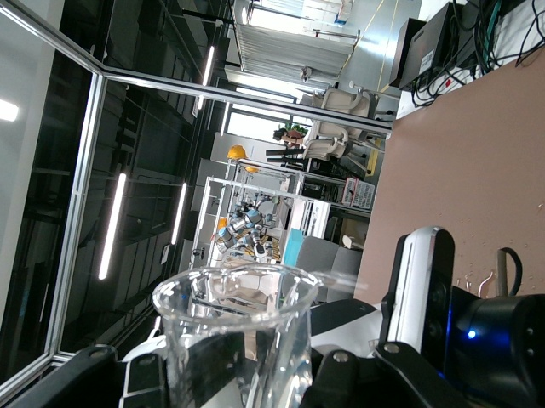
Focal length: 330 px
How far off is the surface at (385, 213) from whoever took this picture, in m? 1.169 meters.
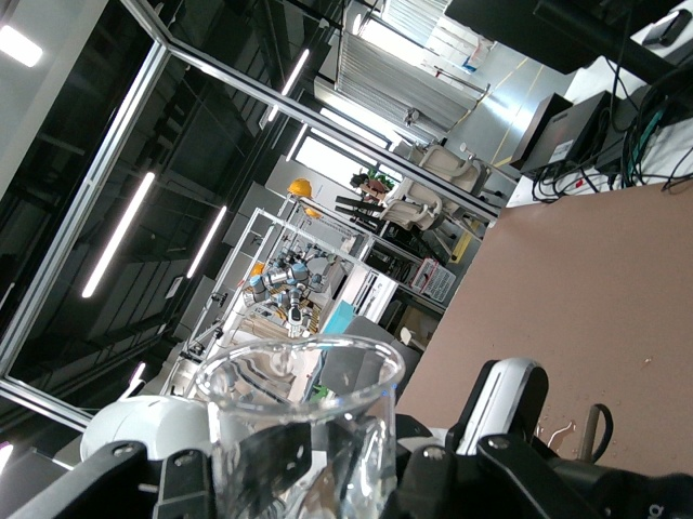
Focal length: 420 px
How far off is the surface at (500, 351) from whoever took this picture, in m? 0.907 meters.
